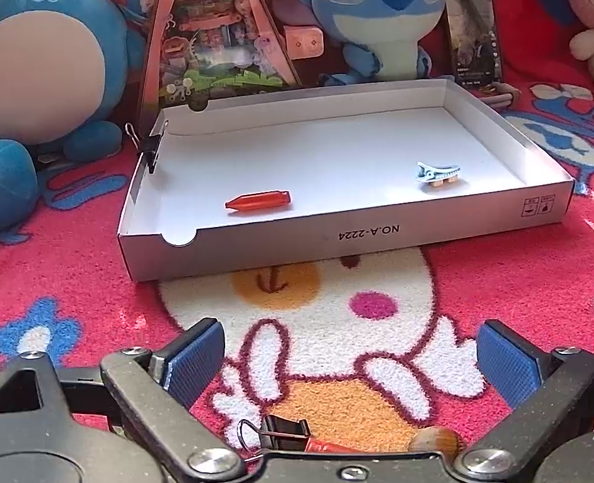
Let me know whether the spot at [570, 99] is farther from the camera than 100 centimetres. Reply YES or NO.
NO

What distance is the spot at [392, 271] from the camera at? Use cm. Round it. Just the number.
27

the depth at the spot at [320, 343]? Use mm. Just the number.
233

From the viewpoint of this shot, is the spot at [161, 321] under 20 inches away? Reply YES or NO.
YES

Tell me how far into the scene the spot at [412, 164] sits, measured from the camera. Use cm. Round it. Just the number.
37

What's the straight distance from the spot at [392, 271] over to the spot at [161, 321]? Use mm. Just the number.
137

